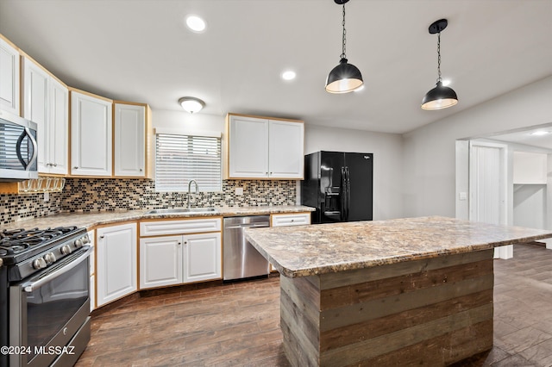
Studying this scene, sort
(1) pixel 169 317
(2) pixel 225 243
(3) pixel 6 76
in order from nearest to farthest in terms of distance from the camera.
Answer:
(3) pixel 6 76, (1) pixel 169 317, (2) pixel 225 243

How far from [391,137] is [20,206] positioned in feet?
18.3

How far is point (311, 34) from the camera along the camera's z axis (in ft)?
6.61

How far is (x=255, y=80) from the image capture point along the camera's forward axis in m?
2.64

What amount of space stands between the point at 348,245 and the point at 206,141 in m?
2.82

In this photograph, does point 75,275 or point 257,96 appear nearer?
point 75,275

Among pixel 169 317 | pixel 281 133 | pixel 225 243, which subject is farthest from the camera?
pixel 281 133

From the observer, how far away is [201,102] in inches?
120

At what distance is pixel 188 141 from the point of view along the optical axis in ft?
11.1

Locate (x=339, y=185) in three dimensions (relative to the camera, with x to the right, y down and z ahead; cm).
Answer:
(93, 3, 333)

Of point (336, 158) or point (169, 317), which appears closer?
point (169, 317)

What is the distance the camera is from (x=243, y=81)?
104 inches

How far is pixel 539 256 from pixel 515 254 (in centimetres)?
35

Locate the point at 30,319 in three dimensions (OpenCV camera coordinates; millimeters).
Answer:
(-1346, 745, 1240)

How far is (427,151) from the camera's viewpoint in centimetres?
423

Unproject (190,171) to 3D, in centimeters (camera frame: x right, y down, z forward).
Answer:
(-129, -18, 340)

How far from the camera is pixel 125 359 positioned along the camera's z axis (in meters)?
1.65

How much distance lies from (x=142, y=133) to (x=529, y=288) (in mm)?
5159

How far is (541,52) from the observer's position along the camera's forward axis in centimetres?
243

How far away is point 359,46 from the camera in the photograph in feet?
7.25

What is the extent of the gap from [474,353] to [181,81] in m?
3.59

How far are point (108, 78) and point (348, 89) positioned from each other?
2.50m

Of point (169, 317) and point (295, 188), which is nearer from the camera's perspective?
point (169, 317)
